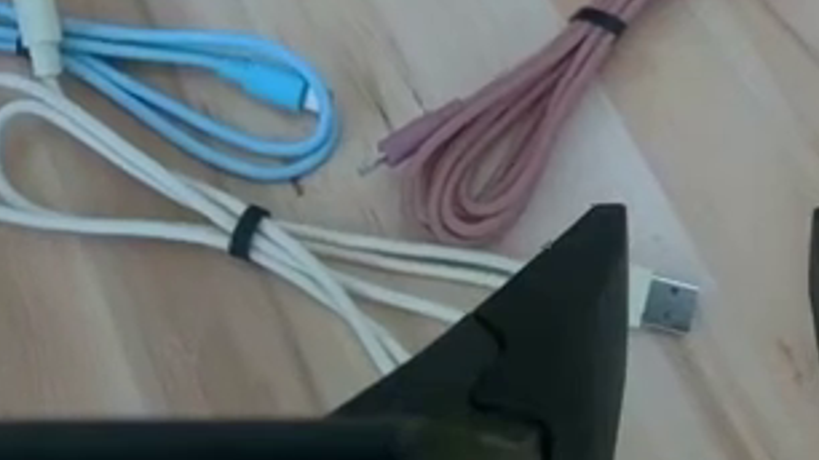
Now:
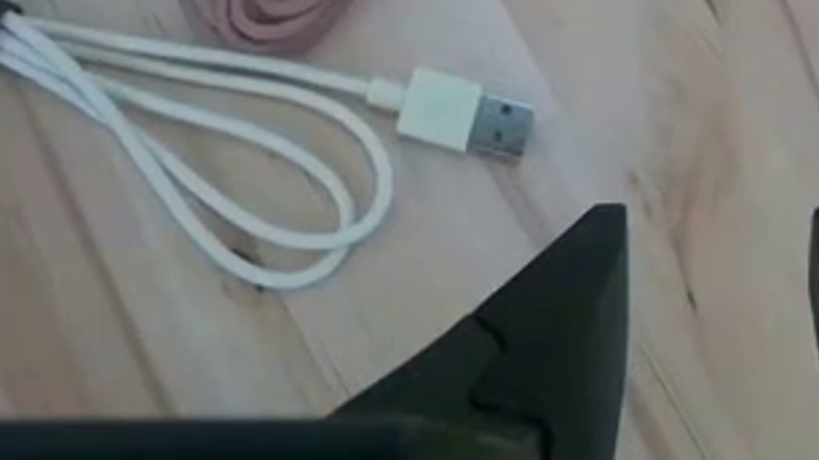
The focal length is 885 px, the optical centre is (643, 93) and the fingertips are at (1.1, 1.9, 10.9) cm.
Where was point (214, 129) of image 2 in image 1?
[426, 314]
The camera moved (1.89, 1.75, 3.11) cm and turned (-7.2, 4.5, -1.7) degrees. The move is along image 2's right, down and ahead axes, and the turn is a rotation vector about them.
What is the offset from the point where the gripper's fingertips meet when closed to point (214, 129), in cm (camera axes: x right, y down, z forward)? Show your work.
Match in image 1: (426, 314)
Lens distortion: small
With the camera's turn undone = (426, 314) rotated by (7.2, -4.5, 1.7) degrees = (352, 195)
Parallax in x = 352 - 214 = 138 px
Pixels from centre = 352 - 643 = -291 px
Depth = (focal length × move right - pixels from centre × move ahead) / parallax = (885 × 1.89 - (-291) × 3.11) / 138 = (1672.65 - (-905.01)) / 138 = 2577.66 / 138 = 18.7 cm
Right of the camera = (x - centre x) × depth / focal length = (214 - 643) × 18.7 / 885 = -9.1 cm
Down from the camera = (y - centre y) × depth / focal length = (129 - 93) × 18.7 / 885 = 0.8 cm
From the fingertips = (right, down, depth) - fingertips = (-9.1, 0.8, 18.7) - (1.1, 1.9, 10.9) = (-10.2, -1.1, 7.8) cm
Between the fingers? no
